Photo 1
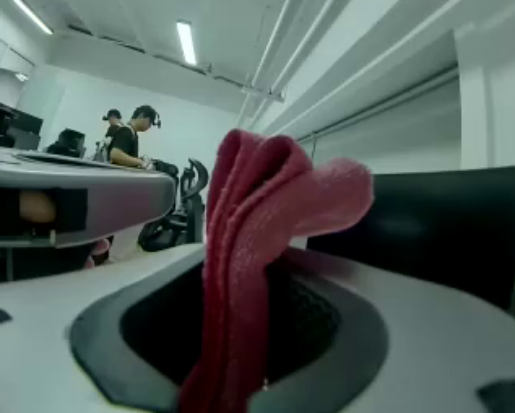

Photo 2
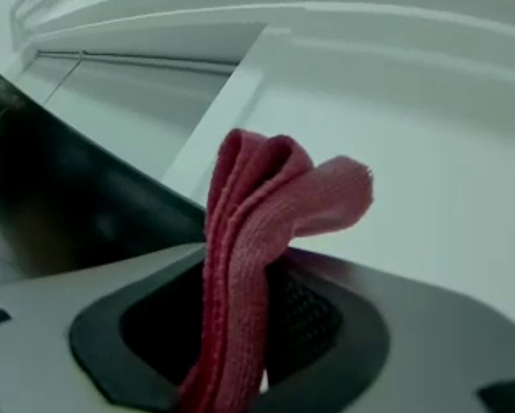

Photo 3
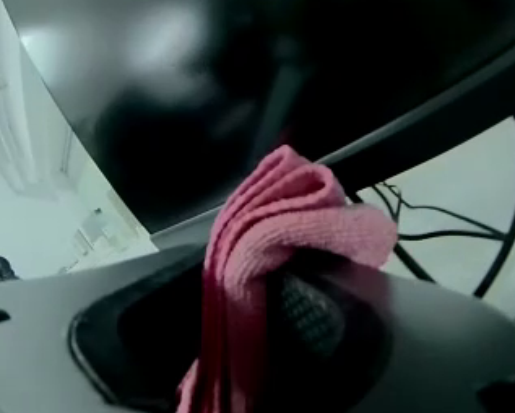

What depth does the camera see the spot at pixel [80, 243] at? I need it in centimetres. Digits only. 221.4
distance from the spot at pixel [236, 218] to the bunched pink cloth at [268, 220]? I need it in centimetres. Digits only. 1.4
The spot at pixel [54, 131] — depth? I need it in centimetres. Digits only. 170.1
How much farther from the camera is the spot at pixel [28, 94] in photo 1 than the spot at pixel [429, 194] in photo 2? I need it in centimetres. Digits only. 290.5
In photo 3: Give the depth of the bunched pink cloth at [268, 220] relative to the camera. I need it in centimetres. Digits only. 9.1
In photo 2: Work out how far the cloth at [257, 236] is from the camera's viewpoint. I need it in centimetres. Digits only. 8.9
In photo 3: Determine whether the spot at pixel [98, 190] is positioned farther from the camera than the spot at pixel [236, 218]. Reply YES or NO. YES.
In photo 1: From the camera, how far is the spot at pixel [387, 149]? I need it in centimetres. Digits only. 126.2
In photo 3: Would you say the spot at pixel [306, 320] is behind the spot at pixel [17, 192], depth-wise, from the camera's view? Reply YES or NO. NO.
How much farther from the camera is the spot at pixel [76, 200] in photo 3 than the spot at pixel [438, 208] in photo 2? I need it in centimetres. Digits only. 254.3
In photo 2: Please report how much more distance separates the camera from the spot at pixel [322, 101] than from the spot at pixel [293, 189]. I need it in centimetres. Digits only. 39.1
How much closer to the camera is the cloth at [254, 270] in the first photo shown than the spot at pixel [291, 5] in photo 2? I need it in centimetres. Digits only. 51.5
